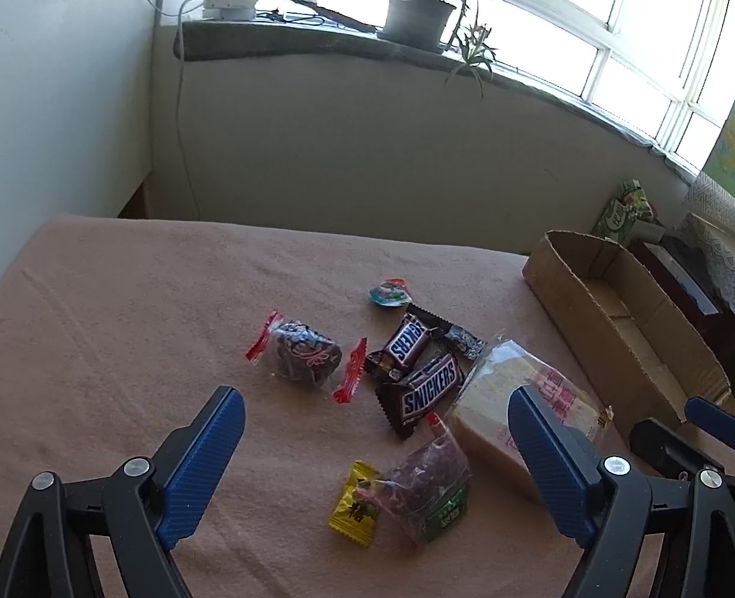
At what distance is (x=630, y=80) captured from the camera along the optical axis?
1288 millimetres

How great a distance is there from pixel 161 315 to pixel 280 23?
0.577 m

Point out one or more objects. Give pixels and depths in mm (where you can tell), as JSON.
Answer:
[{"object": "cardboard box", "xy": [619, 322]}, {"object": "pink-covered table", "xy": [102, 310], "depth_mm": 250}]

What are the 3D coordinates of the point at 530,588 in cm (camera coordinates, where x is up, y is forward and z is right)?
(-18.4, 16.3, 10.0)

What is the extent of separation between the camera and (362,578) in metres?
0.162

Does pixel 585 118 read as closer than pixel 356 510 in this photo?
No

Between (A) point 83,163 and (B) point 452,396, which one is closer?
(B) point 452,396

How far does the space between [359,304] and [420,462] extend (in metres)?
0.162

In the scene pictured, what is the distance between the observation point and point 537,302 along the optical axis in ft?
1.239

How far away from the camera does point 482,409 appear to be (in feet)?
0.742

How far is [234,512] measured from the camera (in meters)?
0.175

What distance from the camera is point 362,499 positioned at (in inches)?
7.39

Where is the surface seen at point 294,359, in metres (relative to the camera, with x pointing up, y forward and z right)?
(-0.040, 0.242, -0.049)

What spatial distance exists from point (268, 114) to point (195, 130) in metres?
0.154

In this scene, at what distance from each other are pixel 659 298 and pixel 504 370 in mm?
296

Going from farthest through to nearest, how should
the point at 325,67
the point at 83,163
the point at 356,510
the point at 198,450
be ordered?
the point at 325,67, the point at 83,163, the point at 356,510, the point at 198,450

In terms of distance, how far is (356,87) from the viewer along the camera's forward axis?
62.1 cm

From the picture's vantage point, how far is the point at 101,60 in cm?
34.8
